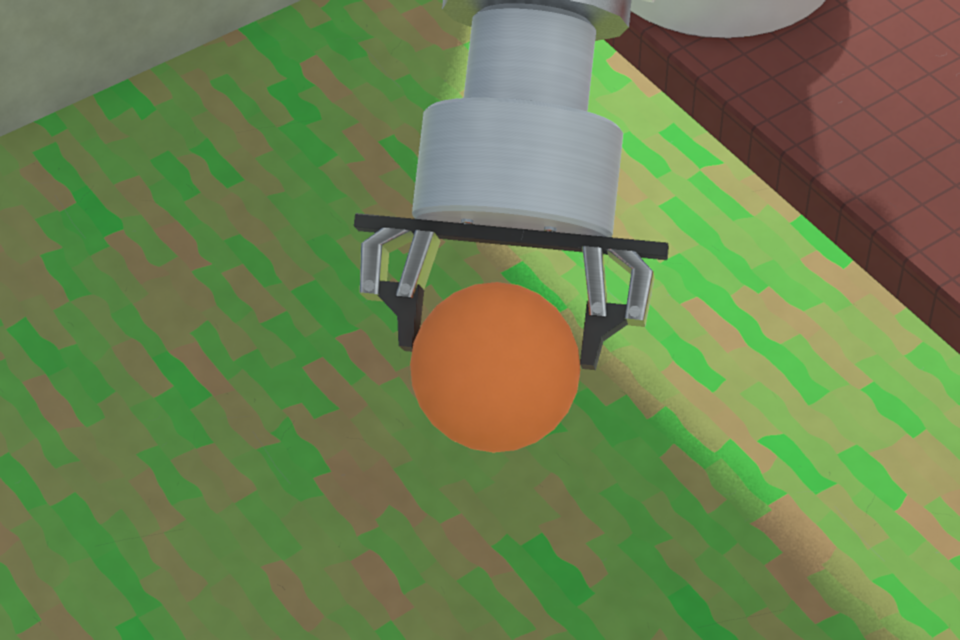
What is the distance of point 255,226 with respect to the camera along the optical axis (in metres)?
2.405

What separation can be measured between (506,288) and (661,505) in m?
1.258

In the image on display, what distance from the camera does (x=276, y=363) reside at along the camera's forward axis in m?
2.280

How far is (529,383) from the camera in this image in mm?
909

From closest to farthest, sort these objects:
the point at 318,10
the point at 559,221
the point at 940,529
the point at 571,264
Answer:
the point at 559,221 < the point at 940,529 < the point at 571,264 < the point at 318,10

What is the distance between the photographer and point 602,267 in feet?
3.063

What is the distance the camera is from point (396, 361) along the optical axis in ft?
7.484

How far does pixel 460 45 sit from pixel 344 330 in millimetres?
441

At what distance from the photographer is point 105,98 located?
253.5cm

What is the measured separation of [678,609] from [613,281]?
15.93 inches

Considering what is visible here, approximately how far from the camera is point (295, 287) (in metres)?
2.347

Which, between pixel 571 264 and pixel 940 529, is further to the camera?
pixel 571 264

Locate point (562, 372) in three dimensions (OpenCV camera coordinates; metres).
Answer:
(0.033, 0.021, 0.918)

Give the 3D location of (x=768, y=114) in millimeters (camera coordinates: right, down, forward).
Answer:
(147, -104, 1173)

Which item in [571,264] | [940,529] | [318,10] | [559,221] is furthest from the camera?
[318,10]

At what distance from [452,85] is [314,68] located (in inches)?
6.15

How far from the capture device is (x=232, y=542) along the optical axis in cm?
213.5

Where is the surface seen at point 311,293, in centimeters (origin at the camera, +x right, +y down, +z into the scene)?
(-17.1, -2.7, 234.2)

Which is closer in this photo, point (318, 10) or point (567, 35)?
point (567, 35)

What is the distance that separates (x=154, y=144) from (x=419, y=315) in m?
1.580

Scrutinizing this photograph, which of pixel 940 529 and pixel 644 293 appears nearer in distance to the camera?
pixel 644 293

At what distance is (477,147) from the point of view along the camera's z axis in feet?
3.007

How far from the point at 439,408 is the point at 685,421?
133.0 centimetres
